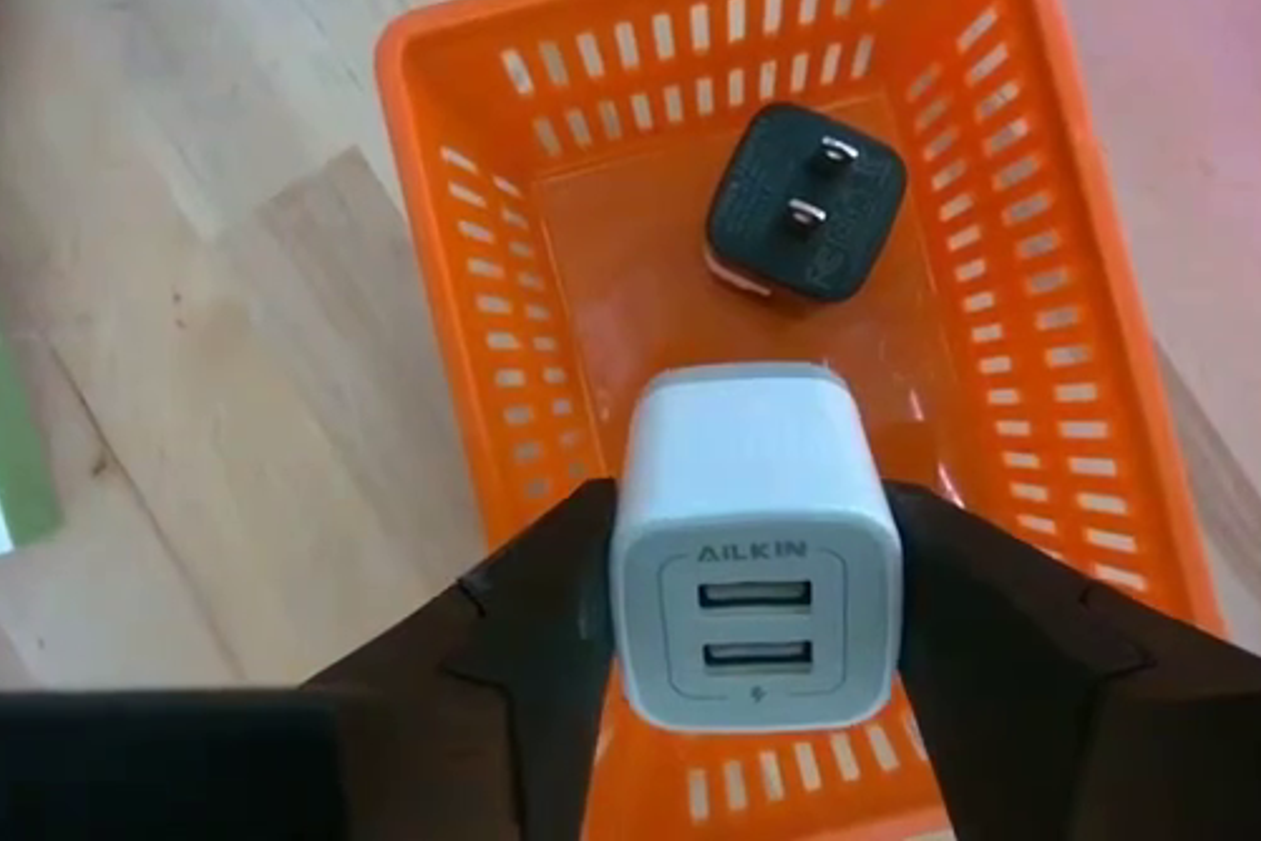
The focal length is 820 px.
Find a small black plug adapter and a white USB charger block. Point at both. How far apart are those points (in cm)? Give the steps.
Small black plug adapter: pixel (816, 177), depth ≈ 14.9 cm
White USB charger block: pixel (753, 542), depth ≈ 8.7 cm
Gap across the image ≈ 5.7 cm
Depth gap = 14.9 - 8.7 = 6.2 cm
Distance = √(gap across the image² + depth gap²) = √(5.7² + 6.2²) = 8.4 cm
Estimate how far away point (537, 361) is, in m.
0.167
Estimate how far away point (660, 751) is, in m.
0.161
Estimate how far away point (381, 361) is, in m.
0.192
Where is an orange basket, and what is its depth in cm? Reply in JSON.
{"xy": [580, 84], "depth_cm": 15.6}
